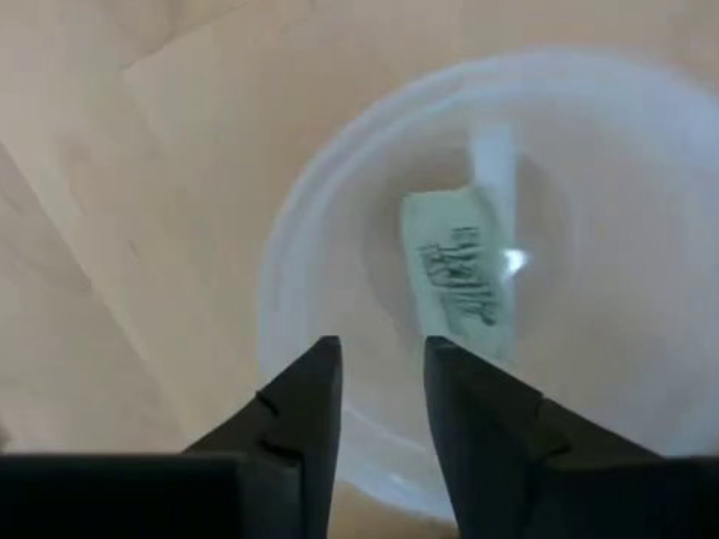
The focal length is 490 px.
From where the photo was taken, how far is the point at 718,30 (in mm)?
131

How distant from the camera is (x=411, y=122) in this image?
139 mm

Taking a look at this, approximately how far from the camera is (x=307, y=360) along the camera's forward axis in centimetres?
9.0

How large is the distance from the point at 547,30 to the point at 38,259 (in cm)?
17.1

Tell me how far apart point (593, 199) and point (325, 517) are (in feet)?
0.386

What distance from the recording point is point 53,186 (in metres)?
0.147

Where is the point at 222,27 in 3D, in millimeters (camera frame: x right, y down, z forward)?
(-38, -66, 131)

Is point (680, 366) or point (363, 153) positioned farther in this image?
point (680, 366)

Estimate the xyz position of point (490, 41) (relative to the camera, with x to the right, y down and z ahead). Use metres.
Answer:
(0.035, -0.061, 0.132)

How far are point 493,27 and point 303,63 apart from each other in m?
0.052

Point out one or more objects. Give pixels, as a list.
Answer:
- clear cup [691, 255]

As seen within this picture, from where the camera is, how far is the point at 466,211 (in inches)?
5.38

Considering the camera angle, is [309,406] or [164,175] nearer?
[309,406]

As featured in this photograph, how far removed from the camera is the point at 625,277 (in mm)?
155

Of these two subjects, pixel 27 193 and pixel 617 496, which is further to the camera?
pixel 27 193

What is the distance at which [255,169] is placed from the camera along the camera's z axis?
0.145 m

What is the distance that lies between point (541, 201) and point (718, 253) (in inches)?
2.26

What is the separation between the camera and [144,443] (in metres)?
0.182
